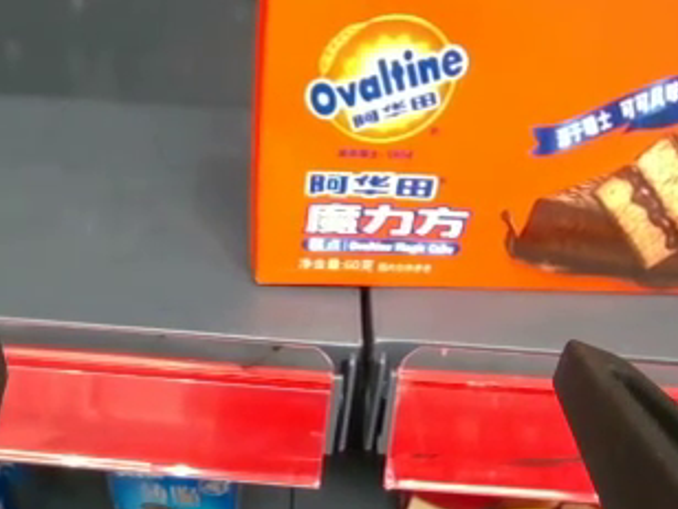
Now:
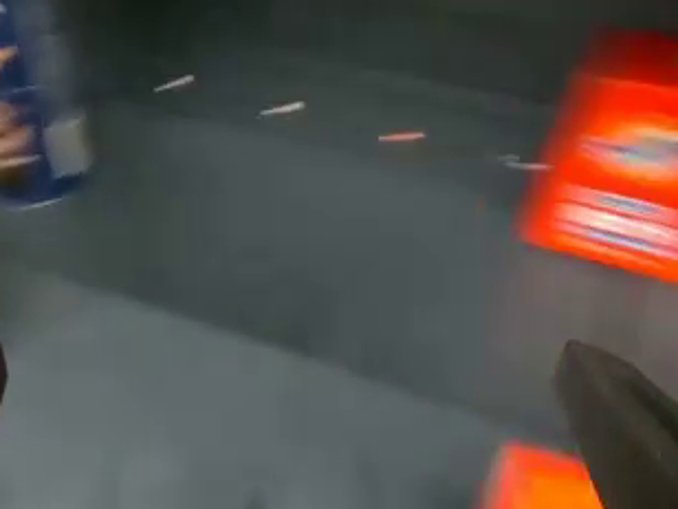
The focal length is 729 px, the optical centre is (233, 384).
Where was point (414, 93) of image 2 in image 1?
out of view
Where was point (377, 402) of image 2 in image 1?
[121, 111]
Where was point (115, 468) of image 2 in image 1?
out of view
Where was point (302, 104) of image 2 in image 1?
out of view
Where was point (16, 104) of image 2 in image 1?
out of view
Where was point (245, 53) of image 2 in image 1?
out of view
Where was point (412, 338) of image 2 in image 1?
[145, 66]
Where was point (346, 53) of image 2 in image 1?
out of view
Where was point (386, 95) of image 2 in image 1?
out of view
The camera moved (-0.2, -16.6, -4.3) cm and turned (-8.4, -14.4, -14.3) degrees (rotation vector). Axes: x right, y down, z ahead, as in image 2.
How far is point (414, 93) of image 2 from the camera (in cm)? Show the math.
Same point in image 1: out of view, so can't triangulate
Depth by eye ≈ 42.7 cm
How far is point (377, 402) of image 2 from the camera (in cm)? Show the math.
Same point in image 1: (121, 111)
Lens distortion: small
Without the rotation = (121, 111) rotated by (8.4, 14.4, 14.3) degrees = (393, -18)
Shift in y = -18 - 402 = -420 px
Pixels from centre = -18 - 384 = -402 px
Depth = (focal length × move down - pixels from centre × move ahead) / shift = (729 × (-16.6) - (-402) × (-4.3)) / (-420) = (-12101.4 - 1728.6) / (-420) = -13830 / (-420) = 32.9 cm
